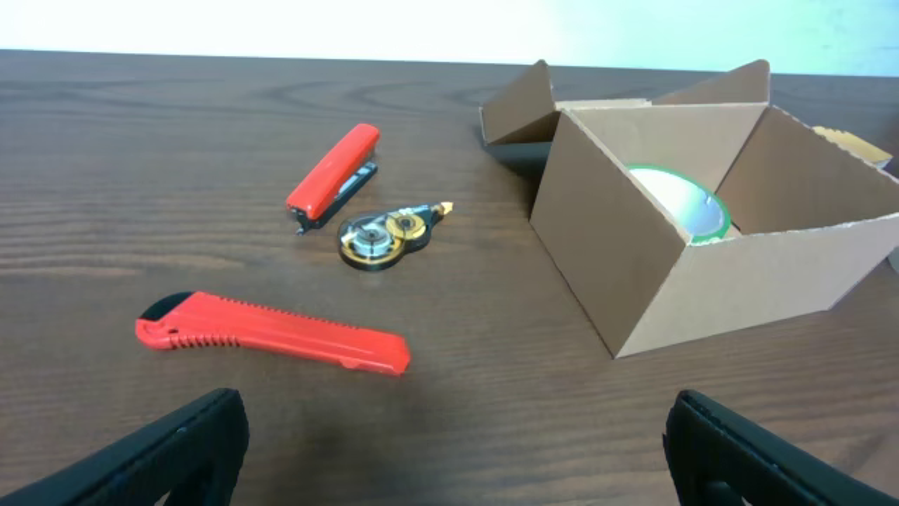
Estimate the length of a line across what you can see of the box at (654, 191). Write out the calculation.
Actual size ≈ 21.8 cm
Opposite edges: (532, 220), (841, 149)
Size in the image = √((841 − 532)² + (220 − 149)²) = 317 px
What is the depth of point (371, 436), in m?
0.23
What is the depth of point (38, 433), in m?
0.21
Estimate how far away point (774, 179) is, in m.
0.36
